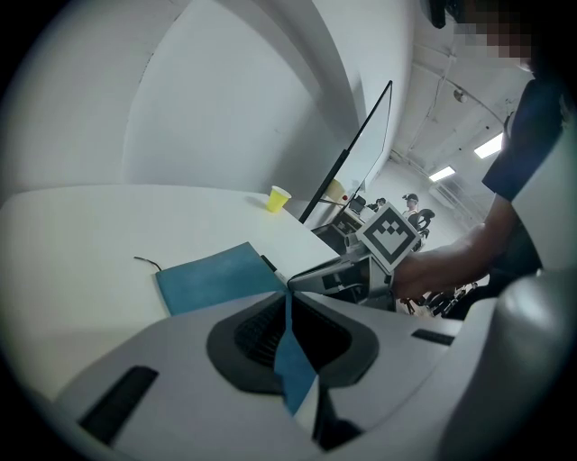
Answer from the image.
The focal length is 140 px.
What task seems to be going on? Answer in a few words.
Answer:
Handling a flat blue item with grippers
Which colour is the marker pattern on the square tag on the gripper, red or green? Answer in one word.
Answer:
Neither; black-and-white
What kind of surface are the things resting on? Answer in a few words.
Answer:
A white tabletop
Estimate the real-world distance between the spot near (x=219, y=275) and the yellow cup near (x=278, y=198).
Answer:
~322mm
